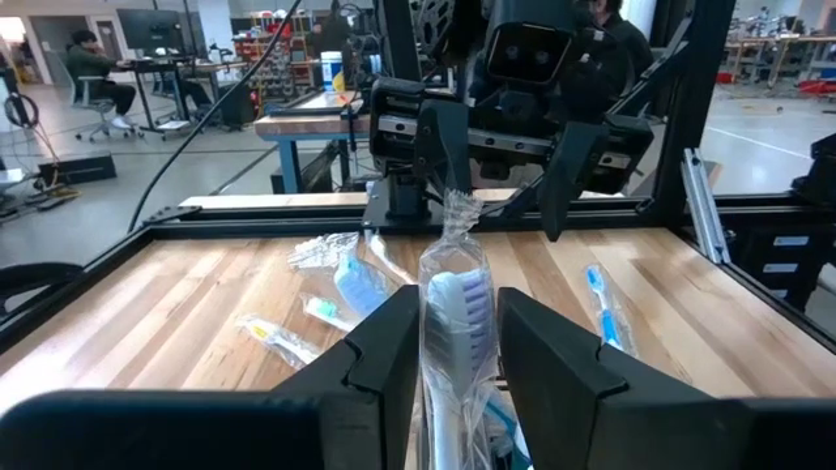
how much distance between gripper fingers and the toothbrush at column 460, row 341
8 mm
